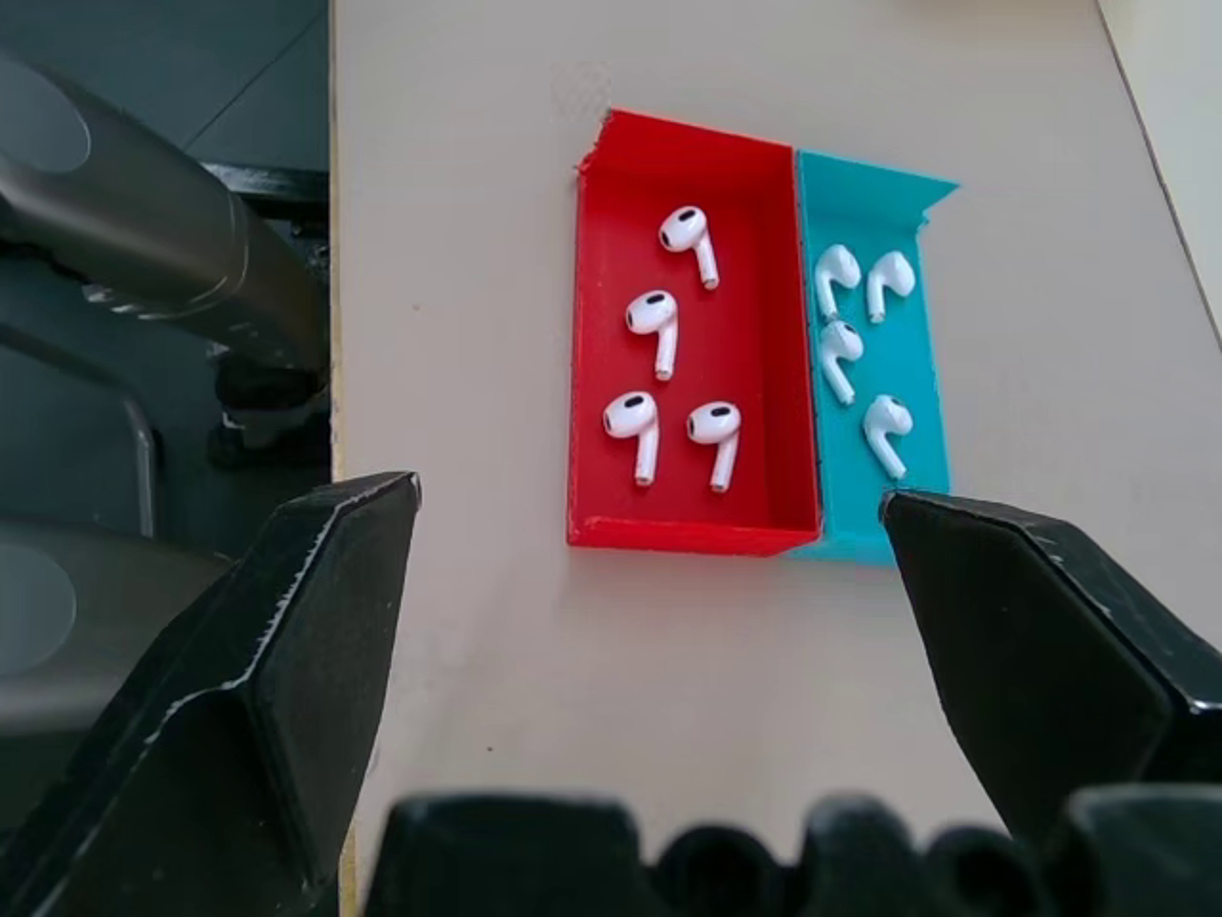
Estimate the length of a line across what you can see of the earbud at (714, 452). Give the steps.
Physical size ≈ 3.1 cm
Edge pixels: (714, 402), (714, 491)
Size in pixels = 491 − 402 = 89 px
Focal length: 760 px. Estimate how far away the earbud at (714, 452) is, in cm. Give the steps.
Depth = focal length × physical size ÷ size in pixels = 760 × 3.1 ÷ 89 = 26.5 cm
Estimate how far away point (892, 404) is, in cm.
27.5
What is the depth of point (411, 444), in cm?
24.3
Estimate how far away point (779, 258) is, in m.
0.277
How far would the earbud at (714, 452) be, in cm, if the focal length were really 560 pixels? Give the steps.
Depth = focal length × physical size ÷ size in pixels = 560 × 3.1 ÷ 89 = 19.5 cm
